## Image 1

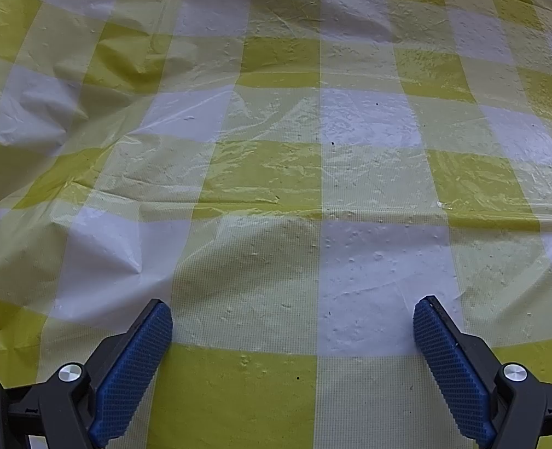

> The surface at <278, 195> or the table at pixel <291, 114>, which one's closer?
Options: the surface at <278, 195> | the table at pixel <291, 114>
the surface at <278, 195>
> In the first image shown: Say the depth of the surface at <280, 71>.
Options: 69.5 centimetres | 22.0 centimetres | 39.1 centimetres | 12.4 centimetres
22.0 centimetres
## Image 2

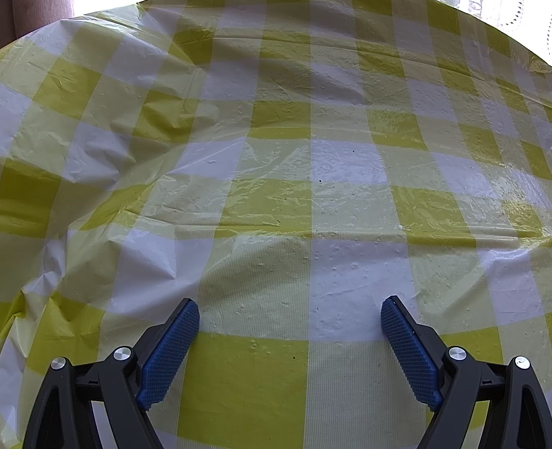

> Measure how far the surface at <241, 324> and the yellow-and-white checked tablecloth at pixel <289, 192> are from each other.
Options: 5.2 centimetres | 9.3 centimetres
9.3 centimetres
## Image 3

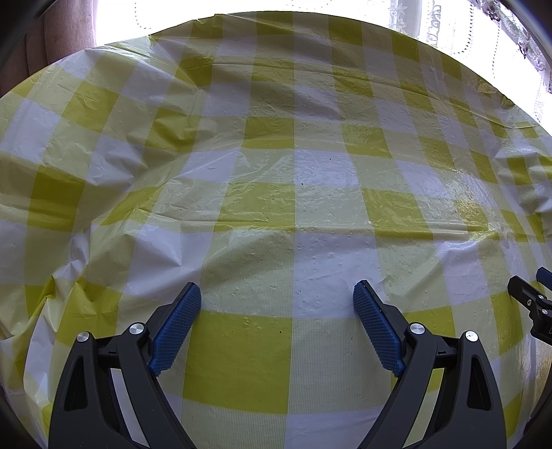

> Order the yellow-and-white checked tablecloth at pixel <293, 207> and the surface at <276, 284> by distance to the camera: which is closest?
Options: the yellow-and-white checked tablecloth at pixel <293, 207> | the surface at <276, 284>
the surface at <276, 284>
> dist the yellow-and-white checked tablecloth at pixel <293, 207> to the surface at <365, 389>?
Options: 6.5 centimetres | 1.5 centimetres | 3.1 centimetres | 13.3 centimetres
13.3 centimetres
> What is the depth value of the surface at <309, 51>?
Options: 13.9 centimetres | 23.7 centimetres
23.7 centimetres
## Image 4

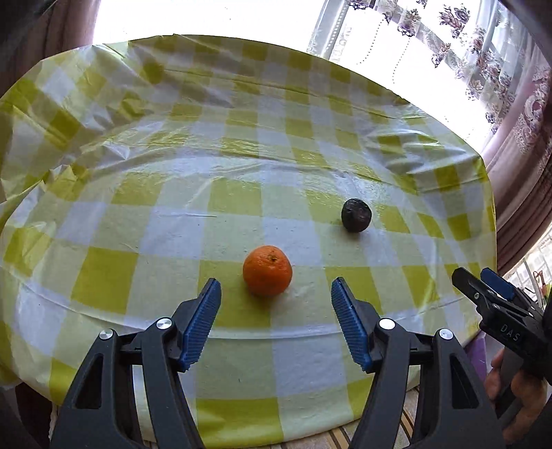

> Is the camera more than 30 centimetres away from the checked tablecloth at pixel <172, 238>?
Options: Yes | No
No
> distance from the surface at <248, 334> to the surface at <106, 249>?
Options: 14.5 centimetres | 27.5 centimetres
14.5 centimetres
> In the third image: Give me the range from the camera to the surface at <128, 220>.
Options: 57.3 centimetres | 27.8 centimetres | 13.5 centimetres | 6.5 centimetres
13.5 centimetres
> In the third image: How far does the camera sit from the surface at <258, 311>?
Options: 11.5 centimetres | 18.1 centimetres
11.5 centimetres
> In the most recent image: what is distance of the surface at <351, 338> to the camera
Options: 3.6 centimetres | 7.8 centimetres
7.8 centimetres
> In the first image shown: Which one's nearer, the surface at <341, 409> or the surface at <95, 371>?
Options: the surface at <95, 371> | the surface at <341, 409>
the surface at <95, 371>
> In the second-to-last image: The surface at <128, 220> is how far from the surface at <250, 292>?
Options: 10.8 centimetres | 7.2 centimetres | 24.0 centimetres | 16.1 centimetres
10.8 centimetres
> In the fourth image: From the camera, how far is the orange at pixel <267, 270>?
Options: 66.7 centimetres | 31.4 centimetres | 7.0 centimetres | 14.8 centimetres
14.8 centimetres
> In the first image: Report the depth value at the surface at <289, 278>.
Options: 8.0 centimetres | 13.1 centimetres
13.1 centimetres
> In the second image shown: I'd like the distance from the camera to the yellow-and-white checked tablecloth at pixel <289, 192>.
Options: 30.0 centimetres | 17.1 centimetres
17.1 centimetres
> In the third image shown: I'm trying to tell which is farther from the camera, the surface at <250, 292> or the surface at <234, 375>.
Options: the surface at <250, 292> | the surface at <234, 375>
the surface at <250, 292>
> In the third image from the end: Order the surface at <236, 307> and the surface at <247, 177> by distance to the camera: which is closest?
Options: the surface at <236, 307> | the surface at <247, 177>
the surface at <236, 307>
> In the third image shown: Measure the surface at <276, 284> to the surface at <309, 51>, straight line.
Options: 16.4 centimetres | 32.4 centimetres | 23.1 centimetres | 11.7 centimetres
32.4 centimetres
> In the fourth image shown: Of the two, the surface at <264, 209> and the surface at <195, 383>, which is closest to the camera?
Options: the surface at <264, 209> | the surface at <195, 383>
the surface at <195, 383>
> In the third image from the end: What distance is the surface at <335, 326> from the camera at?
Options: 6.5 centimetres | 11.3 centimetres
11.3 centimetres
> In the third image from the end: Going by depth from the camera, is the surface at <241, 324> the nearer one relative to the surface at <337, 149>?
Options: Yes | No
Yes
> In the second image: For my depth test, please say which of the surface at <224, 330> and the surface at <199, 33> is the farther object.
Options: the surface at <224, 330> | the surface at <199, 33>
the surface at <199, 33>
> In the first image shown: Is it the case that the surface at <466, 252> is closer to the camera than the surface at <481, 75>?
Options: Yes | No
Yes
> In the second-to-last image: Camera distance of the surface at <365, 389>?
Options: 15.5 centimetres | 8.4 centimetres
8.4 centimetres
